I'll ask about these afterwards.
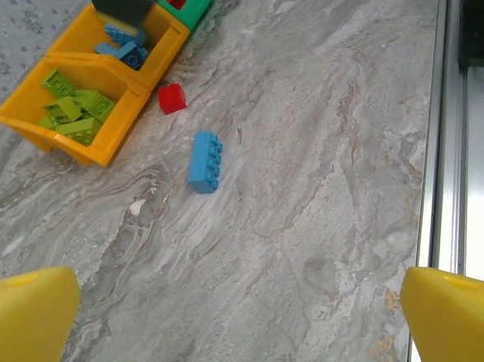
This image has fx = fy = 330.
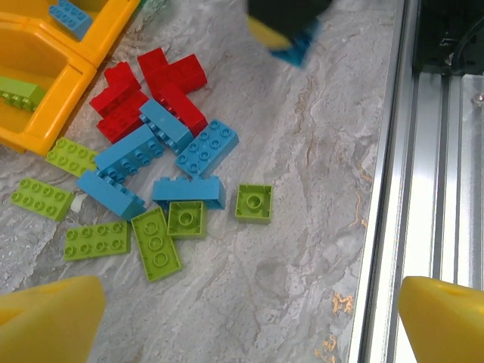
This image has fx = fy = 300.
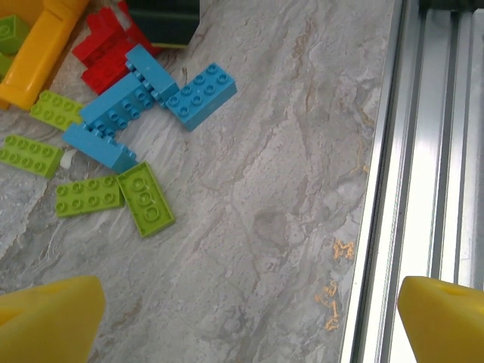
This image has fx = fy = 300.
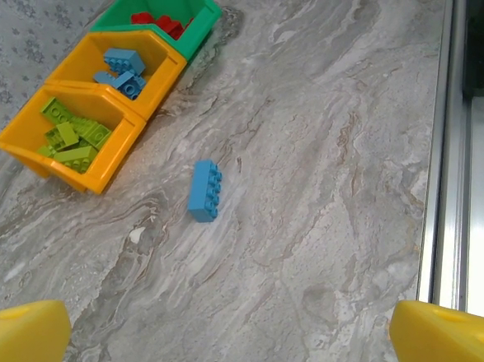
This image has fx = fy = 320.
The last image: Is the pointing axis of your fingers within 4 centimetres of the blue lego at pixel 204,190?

No.

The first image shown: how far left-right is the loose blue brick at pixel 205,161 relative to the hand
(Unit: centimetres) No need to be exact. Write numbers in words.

Left: three centimetres.

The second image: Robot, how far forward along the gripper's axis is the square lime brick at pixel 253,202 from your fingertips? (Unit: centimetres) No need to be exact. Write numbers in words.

Seventeen centimetres.

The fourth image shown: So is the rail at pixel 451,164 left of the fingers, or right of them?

Right.

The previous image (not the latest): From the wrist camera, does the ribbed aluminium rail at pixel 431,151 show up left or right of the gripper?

Right.

